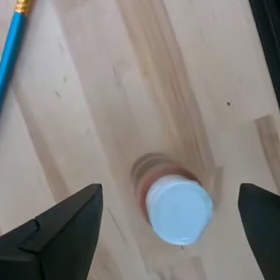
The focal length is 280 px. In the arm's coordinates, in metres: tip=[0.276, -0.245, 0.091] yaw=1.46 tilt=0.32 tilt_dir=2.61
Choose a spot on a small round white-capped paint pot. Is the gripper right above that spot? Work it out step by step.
Small round white-capped paint pot: at (173, 208)
Spot straight below the gripper: (170, 191)
Gap right in the picture ≈ 0.001 m
Gap up in the picture ≈ -0.007 m
Picture right, in the arm's axes = (cos(yaw), sin(yaw)) = (cos(1.46), sin(1.46)) = (0.111, 0.994)
Picture up, in the arm's axes = (-sin(yaw), cos(yaw)) = (-0.994, 0.111)
Move = gap right · picture right + gap up · picture up = 0.001 · (0.111, 0.994) + (-0.007) · (-0.994, 0.111) = (0.007, 0.000) m
Target = tip + move = (0.276, -0.245) + (0.007, 0.000) = (0.283, -0.245) m
Length of the move = √(0.007² + 0.000²) = 0.007 m
Lined up (within 0.02 m)? 0.007 < 0.02, so yes
